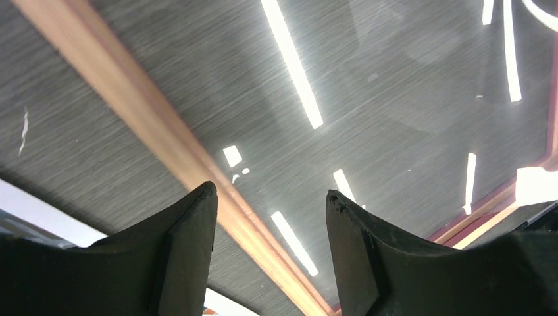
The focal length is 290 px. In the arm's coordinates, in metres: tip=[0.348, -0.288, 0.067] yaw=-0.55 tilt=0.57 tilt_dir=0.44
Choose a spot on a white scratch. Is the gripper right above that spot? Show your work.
White scratch: at (25, 121)
Going straight down, the gripper lands at: (247, 156)
Offset right in the picture ≈ -0.116 m
Offset up in the picture ≈ 0.036 m
Picture right, in the arm's axes = (cos(yaw), sin(yaw)) = (cos(-0.55), sin(-0.55)) = (0.853, -0.523)
Picture up, in the arm's axes = (-sin(yaw), cos(yaw)) = (0.523, 0.853)
Move = offset right × picture right + offset up × picture up = -0.116 × (0.853, -0.523) + 0.036 × (0.523, 0.853) = (-0.080, 0.091) m
Target = tip + move = (0.348, -0.288) + (-0.080, 0.091) = (0.268, -0.197) m
Distance to move = √((-0.080)² + 0.091²) = 0.121 m
Lined up (within 0.02 m)? 0.121 ≥ 0.02, so no
